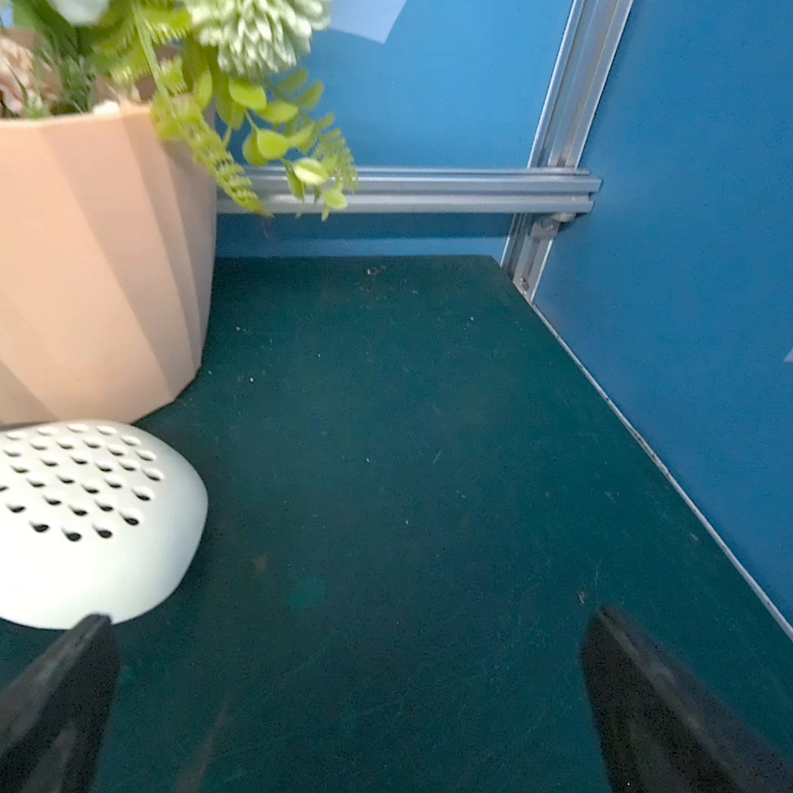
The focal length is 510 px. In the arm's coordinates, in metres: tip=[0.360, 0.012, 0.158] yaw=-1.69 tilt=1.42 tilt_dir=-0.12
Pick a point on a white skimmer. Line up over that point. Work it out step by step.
White skimmer: pixel (78, 512)
Going straight down, the gripper lands: below the image
Offset right in the image ≈ -0.112 m
Offset up in the image ≈ 0.092 m
Image right, in the arm's axes = (cos(yaw), sin(yaw)) = (cos(-1.69), sin(-1.69)) = (-0.119, -0.993)
Image up, in the arm's axes = (-sin(yaw), cos(yaw)) = (0.993, -0.119)
Move = offset right × image right + offset up × image up = -0.112 × (-0.119, -0.993) + 0.092 × (0.993, -0.119) = (0.105, 0.100) m
Goal = tip + move = (0.360, 0.012) + (0.105, 0.100) = (0.465, 0.112) m
Length of the move = √(0.105² + 0.100²) = 0.145 m
Lined up before the move (within 0.02 m)? 0.145 ≥ 0.02, so no
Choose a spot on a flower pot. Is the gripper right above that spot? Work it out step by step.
Flower pot: pixel (17, 258)
Going straight down, the gripper lands: below the image
Offset right in the image ≈ -0.149 m
Offset up in the image ≈ 0.159 m
Image right, in the arm's axes = (cos(yaw), sin(yaw)) = (cos(-1.69), sin(-1.69)) = (-0.119, -0.993)
Image up, in the arm's axes = (-sin(yaw), cos(yaw)) = (0.993, -0.119)
Move = offset right × image right + offset up × image up = -0.149 × (-0.119, -0.993) + 0.159 × (0.993, -0.119) = (0.176, 0.129) m
Goal = tip + move = (0.360, 0.012) + (0.176, 0.129) = (0.536, 0.141) m
Length of the move = √(0.176² + 0.129²) = 0.218 m
Lined up (within 0.02 m)? 0.218 ≥ 0.02, so no
